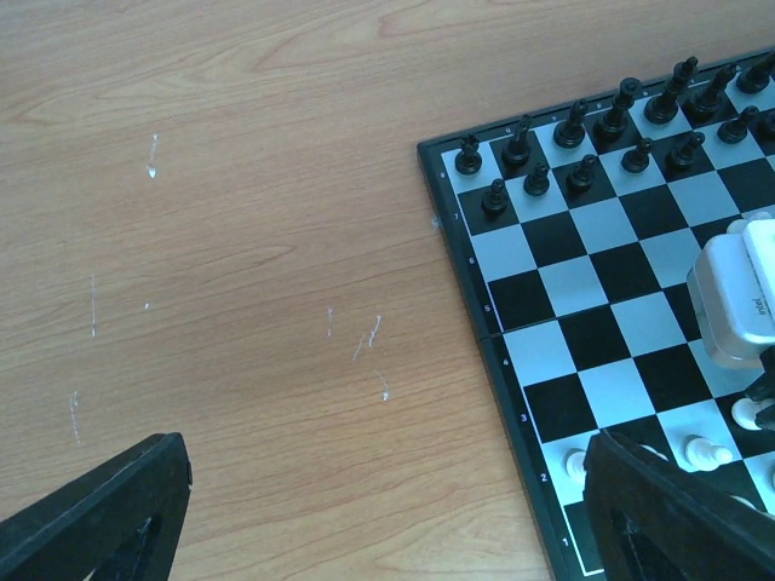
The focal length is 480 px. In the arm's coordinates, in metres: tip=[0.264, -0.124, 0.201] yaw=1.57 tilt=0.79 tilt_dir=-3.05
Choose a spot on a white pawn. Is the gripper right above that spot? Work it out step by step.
White pawn: at (574, 460)
Spot straight below the gripper: (416, 464)
Gap right in the picture: about 0.083 m
Gap up in the picture: about 0.002 m
Picture right, in the arm's axes = (cos(yaw), sin(yaw)) = (cos(1.57), sin(1.57)) = (0.001, 1.000)
Picture up, in the arm's axes = (-sin(yaw), cos(yaw)) = (-1.000, 0.001)
Move = gap right * picture right + gap up * picture up = 0.083 * (0.001, 1.000) + 0.002 * (-1.000, 0.001) = (-0.002, 0.083) m
New position = tip + move = (0.264, -0.124) + (-0.002, 0.083) = (0.262, -0.041) m
Length of the move = sqrt((-0.002)^2 + 0.083^2) = 0.083 m
Lined up (within 0.02 m)? 0.083 >= 0.02, so no
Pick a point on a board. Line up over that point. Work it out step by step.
Board: at (572, 279)
Spot straight below the gripper: (416, 464)
Gap right in the picture: about 0.095 m
Gap up in the picture: about 0.103 m
Picture right, in the arm's axes = (cos(yaw), sin(yaw)) = (cos(1.57), sin(1.57)) = (0.001, 1.000)
Picture up, in the arm's axes = (-sin(yaw), cos(yaw)) = (-1.000, 0.001)
Move = gap right * picture right + gap up * picture up = 0.095 * (0.001, 1.000) + 0.103 * (-1.000, 0.001) = (-0.103, 0.095) m
New position = tip + move = (0.264, -0.124) + (-0.103, 0.095) = (0.161, -0.029) m
Length of the move = sqrt((-0.103)^2 + 0.095^2) = 0.140 m
Lined up to begin with (within 0.02 m)? 0.140 >= 0.02, so no
